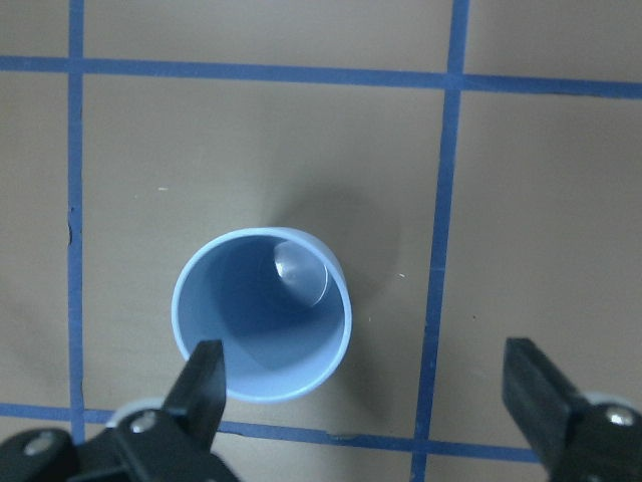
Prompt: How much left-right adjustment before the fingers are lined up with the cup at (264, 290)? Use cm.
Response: 5.7 cm left.

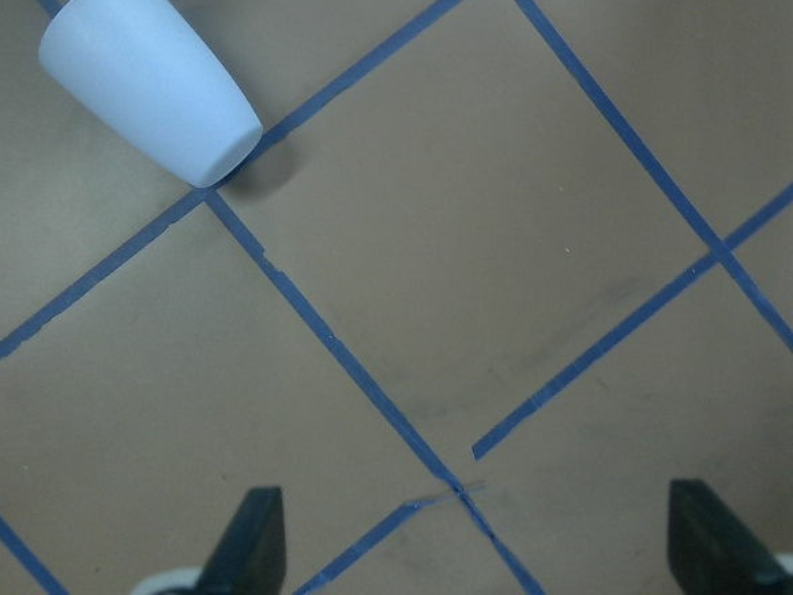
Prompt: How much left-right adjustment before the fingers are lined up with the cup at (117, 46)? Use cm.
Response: 17.3 cm left.

